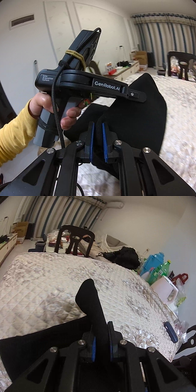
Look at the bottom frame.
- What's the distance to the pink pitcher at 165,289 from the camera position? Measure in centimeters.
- Approx. 47.2 centimeters.
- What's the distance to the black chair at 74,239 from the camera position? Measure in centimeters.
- Approx. 79.6 centimeters.
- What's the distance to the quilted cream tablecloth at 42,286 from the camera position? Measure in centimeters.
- Approx. 27.6 centimeters.
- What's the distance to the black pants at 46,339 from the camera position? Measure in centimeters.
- Approx. 15.7 centimeters.
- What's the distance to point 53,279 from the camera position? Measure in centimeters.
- Approx. 32.5 centimeters.
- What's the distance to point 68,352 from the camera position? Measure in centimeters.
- Approx. 6.1 centimeters.
